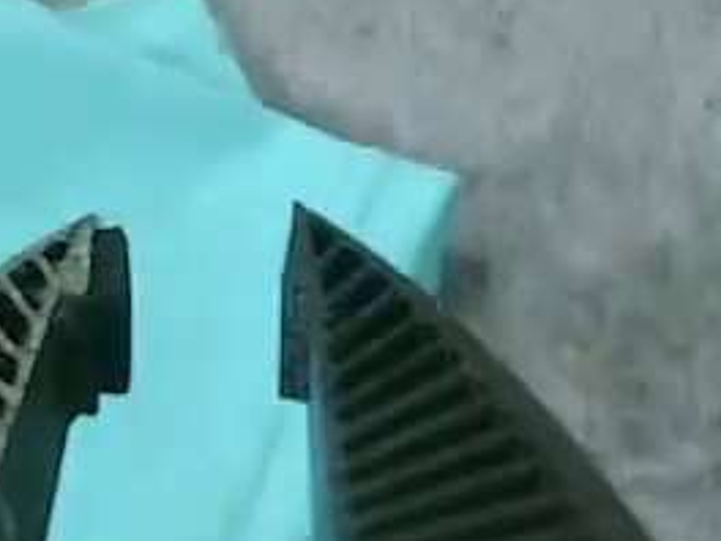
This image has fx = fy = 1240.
How far is the surface at 665,192 from me, looking through this camera? Roughly is fine. Tell me briefly.
Answer: Close to 240 mm.
depth of the surface at 230,487
Roughly is fine. Answer in a sentence.
Answer: It's about 225 mm away.
For the log: distance between the surface at 244,301 and the surface at 665,192? Roughly is fine. Tell me briefly.
Answer: Straight line: 80 mm.
distance camera the surface at 244,301
Roughly is fine. Tell me briefly.
Answer: Maybe 229 mm.
